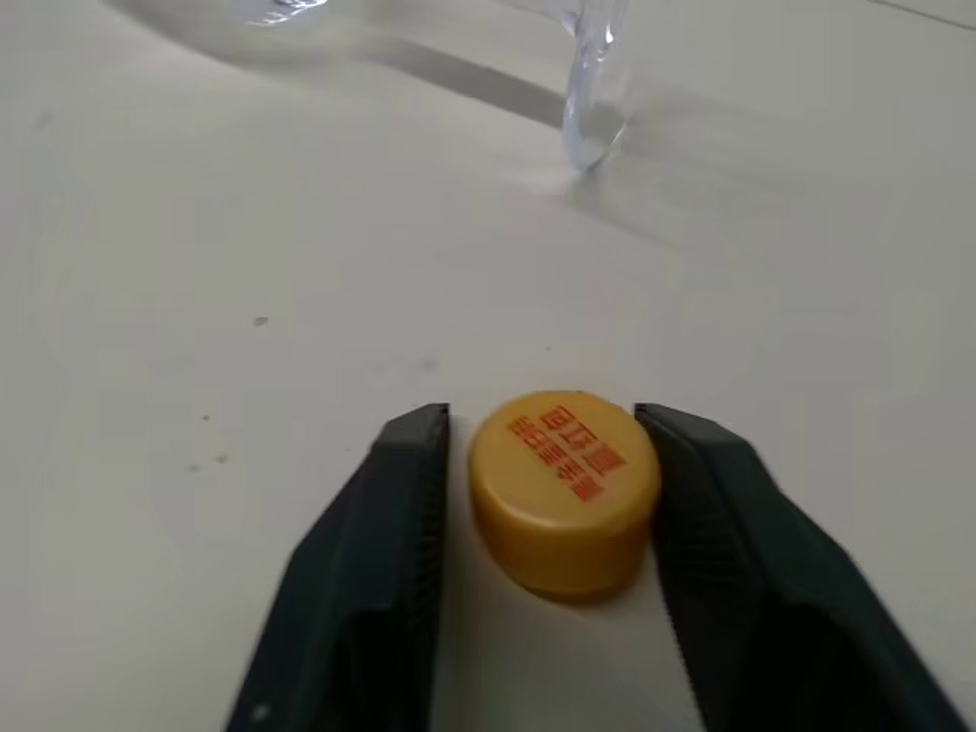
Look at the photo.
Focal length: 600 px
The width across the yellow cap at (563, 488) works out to 2.7 centimetres.
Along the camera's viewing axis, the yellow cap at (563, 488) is 8.7 centimetres out.
